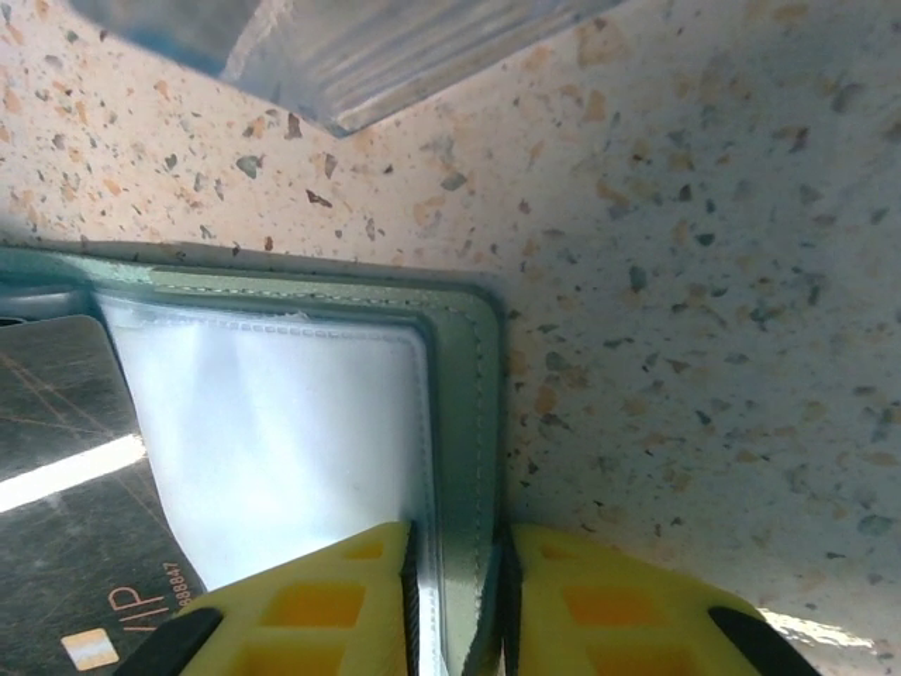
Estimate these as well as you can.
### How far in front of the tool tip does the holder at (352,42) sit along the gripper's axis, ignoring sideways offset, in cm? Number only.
1.0

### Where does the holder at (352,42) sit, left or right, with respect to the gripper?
left

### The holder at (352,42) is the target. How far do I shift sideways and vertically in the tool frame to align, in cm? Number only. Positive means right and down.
-1.4, -7.6

